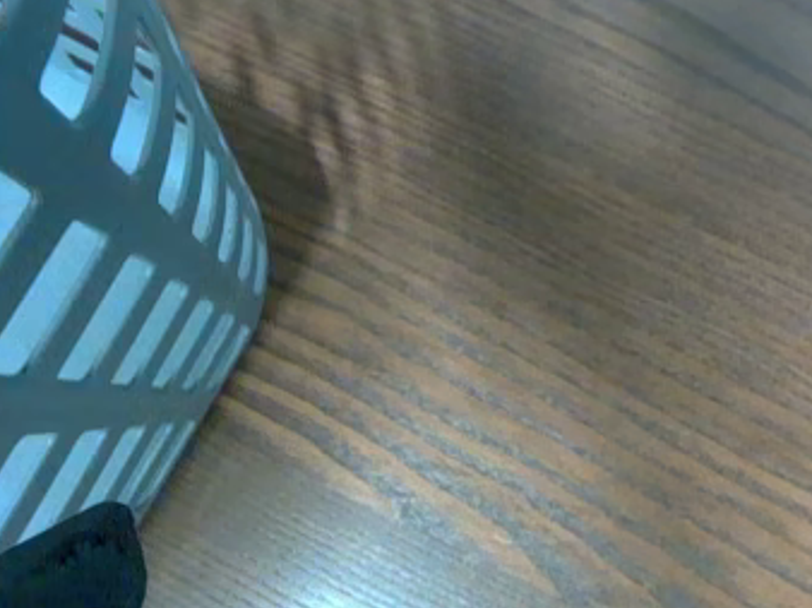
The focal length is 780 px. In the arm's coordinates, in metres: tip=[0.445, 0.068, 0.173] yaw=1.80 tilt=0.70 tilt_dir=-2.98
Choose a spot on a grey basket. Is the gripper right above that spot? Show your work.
Grey basket: at (3, 243)
Where the gripper would land: (478, 498)
Error right in the picture ≈ -0.065 m
Error up in the picture ≈ 0.037 m
Picture right, in the arm's axes = (cos(yaw), sin(yaw)) = (cos(1.80), sin(1.80)) = (-0.227, 0.974)
Picture up, in the arm's axes = (-sin(yaw), cos(yaw)) = (-0.974, -0.227)
Move = error right × picture right + error up × picture up = -0.065 × (-0.227, 0.974) + 0.037 × (-0.974, -0.227) = (-0.021, -0.072) m
Goal = tip + move = (0.445, 0.068) + (-0.021, -0.072) = (0.424, -0.004) m
Distance to move = √((-0.021)² + (-0.072)²) = 0.075 m
Lined up (within 0.02 m)? 0.075 ≥ 0.02, so no
